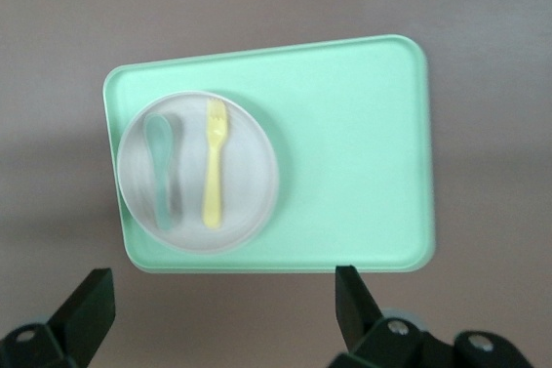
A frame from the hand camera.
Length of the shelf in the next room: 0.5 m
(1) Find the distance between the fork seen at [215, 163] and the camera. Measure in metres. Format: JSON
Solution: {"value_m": 0.459}
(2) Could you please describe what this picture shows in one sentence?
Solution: A mint green tray lies on a grey-brown surface, holding a white plate with a yellow fork and a teal spoon on it, while two black gripper fingers reach in from the bottom edge.
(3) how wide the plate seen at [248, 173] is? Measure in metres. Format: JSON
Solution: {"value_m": 0.194}
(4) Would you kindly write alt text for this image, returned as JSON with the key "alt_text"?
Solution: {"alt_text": "Overhead view of a white plate with a spoon and a yellow fork on a mint green tray, with black gripper fingers at the bottom"}
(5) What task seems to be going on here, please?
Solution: Arranging or clearing tableware
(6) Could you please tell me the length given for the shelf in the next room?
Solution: 0.5 m
